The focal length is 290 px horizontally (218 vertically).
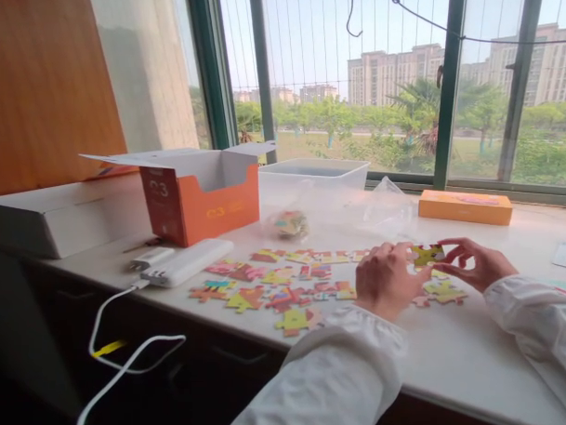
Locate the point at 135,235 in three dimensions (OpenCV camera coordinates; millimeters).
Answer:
(-318, 57, 785)

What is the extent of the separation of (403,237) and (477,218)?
8.53 inches

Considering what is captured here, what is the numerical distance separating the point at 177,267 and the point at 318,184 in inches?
14.19

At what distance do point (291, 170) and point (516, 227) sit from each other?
786mm

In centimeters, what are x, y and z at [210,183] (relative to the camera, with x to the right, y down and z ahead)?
(-17.9, -10.3, 82.7)

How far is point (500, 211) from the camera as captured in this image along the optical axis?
629mm

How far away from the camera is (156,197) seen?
2.262ft

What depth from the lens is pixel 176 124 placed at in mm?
2015

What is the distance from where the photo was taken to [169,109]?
2073 millimetres

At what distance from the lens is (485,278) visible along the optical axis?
375 millimetres

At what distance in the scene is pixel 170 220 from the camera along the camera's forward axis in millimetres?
700

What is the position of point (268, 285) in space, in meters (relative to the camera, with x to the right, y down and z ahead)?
(-0.016, 0.152, 0.527)

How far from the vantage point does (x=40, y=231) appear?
27.85 inches

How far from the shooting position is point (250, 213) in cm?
79.2

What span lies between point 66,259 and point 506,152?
1150 millimetres

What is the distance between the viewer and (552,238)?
1.807 ft

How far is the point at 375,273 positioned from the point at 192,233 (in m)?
0.422
